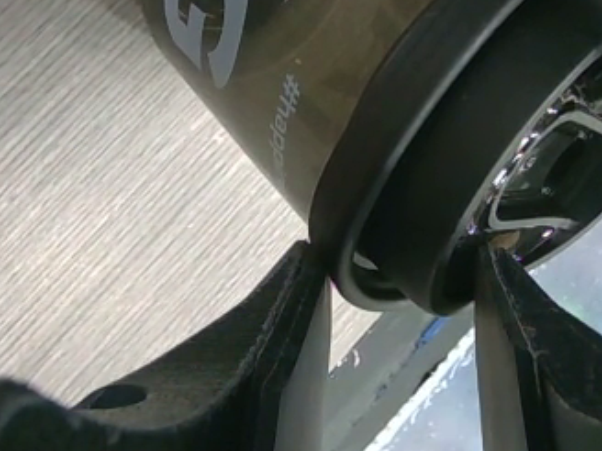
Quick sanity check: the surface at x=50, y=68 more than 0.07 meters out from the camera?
Yep.
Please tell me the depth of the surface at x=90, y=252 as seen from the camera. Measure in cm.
22.4 centimeters.
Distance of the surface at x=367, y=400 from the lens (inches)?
16.4 inches.
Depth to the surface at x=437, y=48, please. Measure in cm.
10.6 centimeters.
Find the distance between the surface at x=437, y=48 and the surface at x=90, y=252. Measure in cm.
14.7 centimeters.
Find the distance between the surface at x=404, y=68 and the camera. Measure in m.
0.108 meters.
